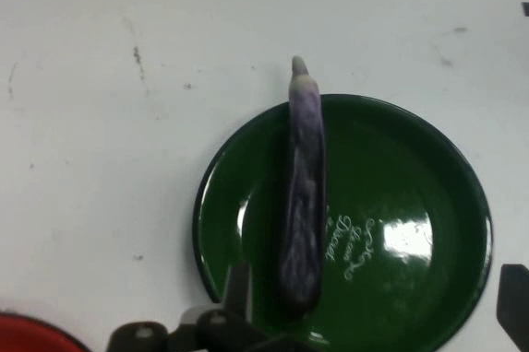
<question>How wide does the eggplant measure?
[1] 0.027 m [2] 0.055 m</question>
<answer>1</answer>
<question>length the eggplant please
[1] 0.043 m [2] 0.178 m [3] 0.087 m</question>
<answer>2</answer>
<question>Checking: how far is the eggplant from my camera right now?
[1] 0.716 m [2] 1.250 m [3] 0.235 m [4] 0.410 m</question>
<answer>4</answer>
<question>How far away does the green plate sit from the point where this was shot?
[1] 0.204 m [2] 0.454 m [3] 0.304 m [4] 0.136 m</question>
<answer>2</answer>
